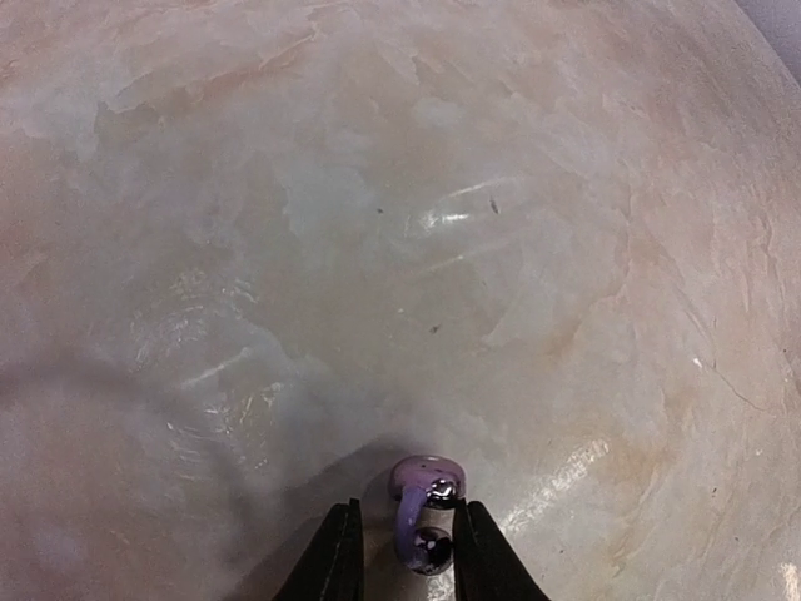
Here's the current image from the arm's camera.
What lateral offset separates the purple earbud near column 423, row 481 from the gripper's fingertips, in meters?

Maybe 0.004 meters right.

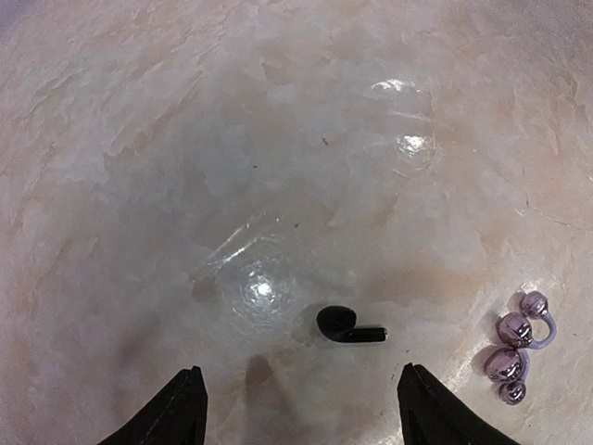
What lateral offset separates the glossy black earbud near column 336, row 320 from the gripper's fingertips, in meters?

Maybe 0.016 meters right.

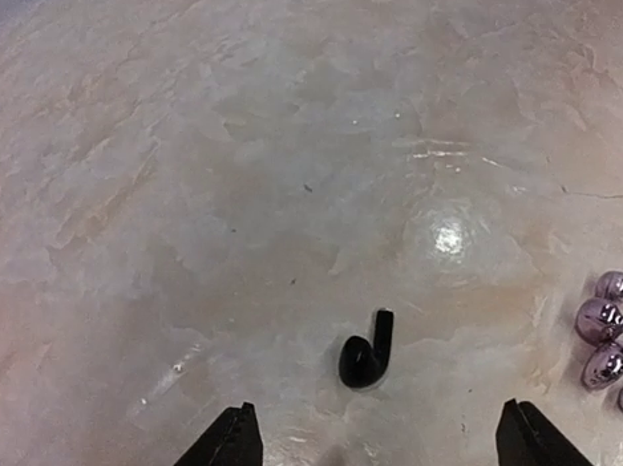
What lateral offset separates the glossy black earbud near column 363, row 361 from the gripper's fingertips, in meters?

Maybe 0.004 meters left.

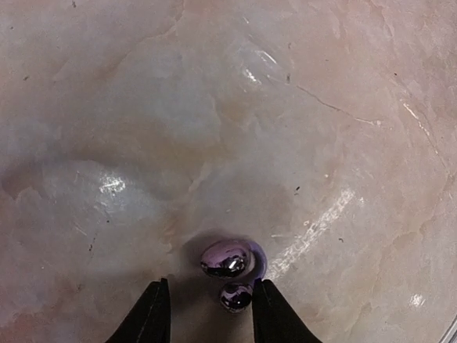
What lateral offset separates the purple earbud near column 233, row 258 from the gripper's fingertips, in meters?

Maybe 0.008 meters right.

